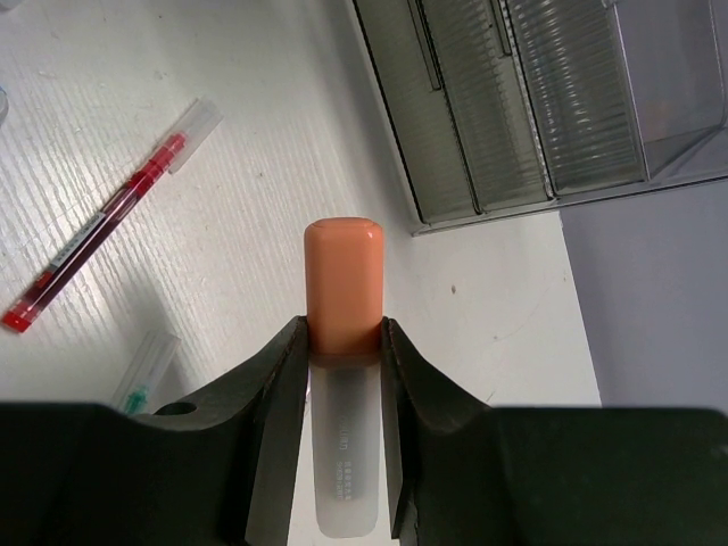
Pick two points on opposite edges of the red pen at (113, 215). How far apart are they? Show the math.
True size ≈ 14.3 cm
Edges: (9, 330), (213, 105)
Apparent size = √((213 - 9)² + (330 - 105)²) = 304 px
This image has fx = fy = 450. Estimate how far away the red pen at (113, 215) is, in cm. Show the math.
Distance = focal length · true size / apparent size = 450 · 14.3 / 304 = 21.2 cm
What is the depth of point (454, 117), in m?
0.282
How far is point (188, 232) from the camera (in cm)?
22.8
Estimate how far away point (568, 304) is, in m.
0.510
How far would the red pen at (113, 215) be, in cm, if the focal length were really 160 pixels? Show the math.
Distance = focal length · true size / apparent size = 160 · 14.3 / 304 = 7.5 cm
